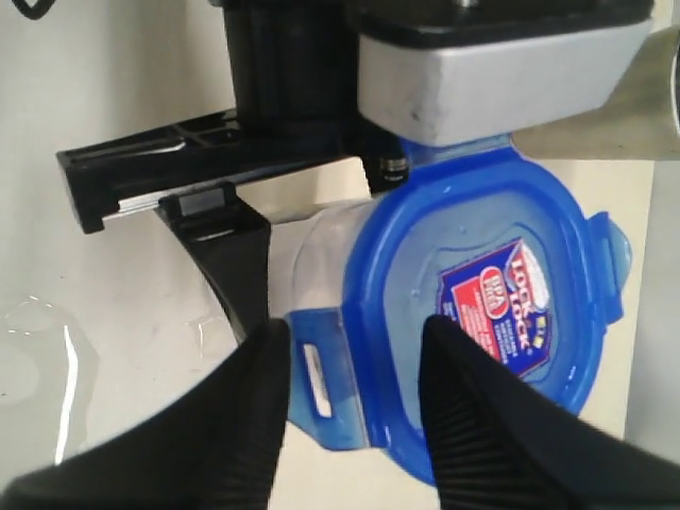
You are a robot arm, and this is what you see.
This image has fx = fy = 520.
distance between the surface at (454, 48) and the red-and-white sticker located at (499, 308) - 8.3 cm
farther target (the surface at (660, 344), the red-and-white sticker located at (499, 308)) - the surface at (660, 344)
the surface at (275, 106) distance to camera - 14.2 cm
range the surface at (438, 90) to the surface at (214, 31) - 21.1 cm
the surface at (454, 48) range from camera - 9.2 cm
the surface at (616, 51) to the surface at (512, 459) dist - 9.1 cm
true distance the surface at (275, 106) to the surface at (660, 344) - 47.7 cm
